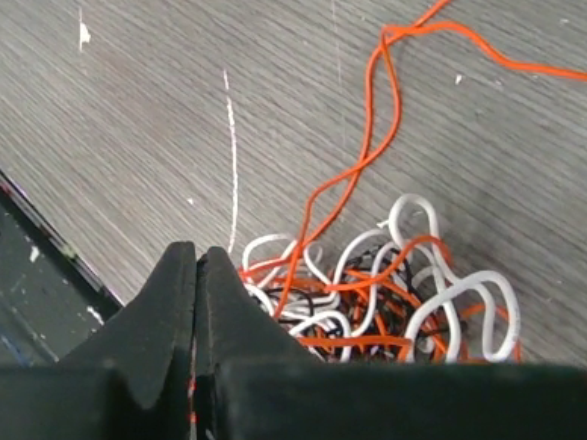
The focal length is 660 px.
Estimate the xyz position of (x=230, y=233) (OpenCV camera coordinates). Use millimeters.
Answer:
(-28, 6, 287)

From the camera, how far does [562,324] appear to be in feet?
0.74

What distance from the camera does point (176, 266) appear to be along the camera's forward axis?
0.12 meters

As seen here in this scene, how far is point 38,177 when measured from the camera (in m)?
0.35

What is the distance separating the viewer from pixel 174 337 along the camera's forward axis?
9.0cm

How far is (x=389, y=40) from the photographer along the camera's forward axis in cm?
24.4

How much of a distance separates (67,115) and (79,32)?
45 millimetres

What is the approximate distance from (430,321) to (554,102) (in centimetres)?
8.2

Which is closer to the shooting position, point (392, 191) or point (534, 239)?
point (534, 239)

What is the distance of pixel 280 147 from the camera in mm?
273

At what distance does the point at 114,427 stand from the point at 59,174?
0.33m

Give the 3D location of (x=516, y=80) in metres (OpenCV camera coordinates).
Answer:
(0.074, -0.047, 0.227)

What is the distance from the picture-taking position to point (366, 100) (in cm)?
25.2

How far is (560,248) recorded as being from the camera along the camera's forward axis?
0.733 feet

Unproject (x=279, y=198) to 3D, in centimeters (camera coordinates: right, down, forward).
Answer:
(-0.7, -0.9, 27.5)

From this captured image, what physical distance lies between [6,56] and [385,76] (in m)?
0.24

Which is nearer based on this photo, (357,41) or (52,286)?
(357,41)

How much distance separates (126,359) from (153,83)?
245 millimetres

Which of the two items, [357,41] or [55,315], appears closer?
[357,41]

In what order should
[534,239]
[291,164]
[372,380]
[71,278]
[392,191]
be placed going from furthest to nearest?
[71,278] → [291,164] → [392,191] → [534,239] → [372,380]

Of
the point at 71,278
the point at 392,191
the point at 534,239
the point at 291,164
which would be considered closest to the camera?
the point at 534,239

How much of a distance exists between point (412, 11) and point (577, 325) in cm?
12.1

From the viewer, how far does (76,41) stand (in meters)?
0.33
